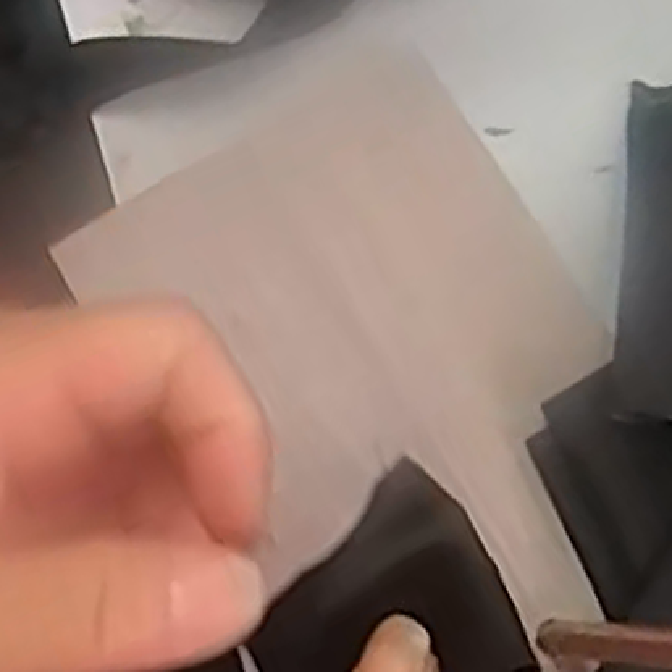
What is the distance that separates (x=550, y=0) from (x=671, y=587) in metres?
0.182

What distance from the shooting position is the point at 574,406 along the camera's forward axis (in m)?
0.323

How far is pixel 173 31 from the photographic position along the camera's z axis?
37.7 cm

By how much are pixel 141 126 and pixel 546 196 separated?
4.77 inches

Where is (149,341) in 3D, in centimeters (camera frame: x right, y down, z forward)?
(-3.1, 0.1, 21.1)

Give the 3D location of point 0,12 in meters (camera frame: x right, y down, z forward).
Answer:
(-0.233, -0.225, 0.871)

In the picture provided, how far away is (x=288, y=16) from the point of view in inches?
14.92

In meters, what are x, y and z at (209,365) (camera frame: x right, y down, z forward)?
(-0.021, 0.005, 0.215)

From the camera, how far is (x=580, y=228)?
36.5 cm

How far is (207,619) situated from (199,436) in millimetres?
31

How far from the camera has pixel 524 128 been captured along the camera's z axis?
373mm

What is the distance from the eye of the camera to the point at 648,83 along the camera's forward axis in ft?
1.243

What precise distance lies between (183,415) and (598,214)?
189 millimetres

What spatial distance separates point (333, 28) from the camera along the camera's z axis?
0.378 meters

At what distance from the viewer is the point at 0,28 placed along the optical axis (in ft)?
2.872

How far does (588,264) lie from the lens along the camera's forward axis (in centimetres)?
36.2
